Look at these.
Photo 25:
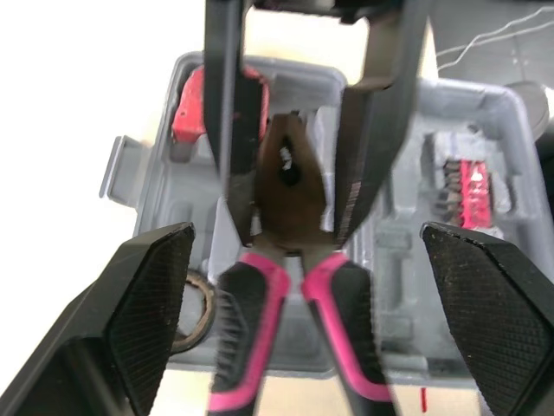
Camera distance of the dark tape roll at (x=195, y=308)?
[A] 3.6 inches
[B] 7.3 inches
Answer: [B] 7.3 inches
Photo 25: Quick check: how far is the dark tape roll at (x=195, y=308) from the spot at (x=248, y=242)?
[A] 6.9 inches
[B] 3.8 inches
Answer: [B] 3.8 inches
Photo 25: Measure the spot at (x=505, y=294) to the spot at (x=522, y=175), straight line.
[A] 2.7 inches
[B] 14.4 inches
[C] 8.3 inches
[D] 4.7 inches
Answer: [C] 8.3 inches
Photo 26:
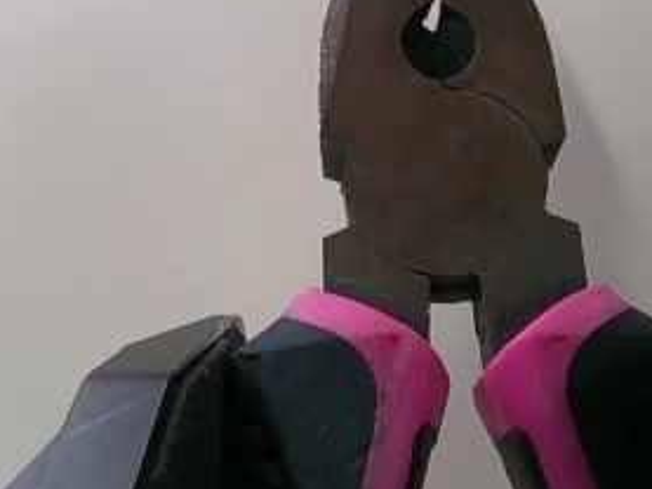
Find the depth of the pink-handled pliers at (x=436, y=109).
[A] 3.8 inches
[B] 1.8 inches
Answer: [A] 3.8 inches
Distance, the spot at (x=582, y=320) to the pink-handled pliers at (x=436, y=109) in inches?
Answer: 1.1 inches
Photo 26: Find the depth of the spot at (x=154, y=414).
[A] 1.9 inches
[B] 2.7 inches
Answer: [B] 2.7 inches
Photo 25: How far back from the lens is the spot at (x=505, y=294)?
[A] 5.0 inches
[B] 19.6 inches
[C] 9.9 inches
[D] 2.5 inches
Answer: [D] 2.5 inches
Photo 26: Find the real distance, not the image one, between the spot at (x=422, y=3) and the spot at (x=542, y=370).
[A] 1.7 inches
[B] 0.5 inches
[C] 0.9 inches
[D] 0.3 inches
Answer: [A] 1.7 inches
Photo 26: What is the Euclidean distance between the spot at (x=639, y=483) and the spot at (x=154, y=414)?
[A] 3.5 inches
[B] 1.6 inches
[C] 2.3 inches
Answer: [B] 1.6 inches
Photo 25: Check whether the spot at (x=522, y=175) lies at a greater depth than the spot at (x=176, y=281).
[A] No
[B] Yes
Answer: [B] Yes
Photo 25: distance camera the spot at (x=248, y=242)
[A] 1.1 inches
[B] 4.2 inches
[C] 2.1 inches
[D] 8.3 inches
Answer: [B] 4.2 inches
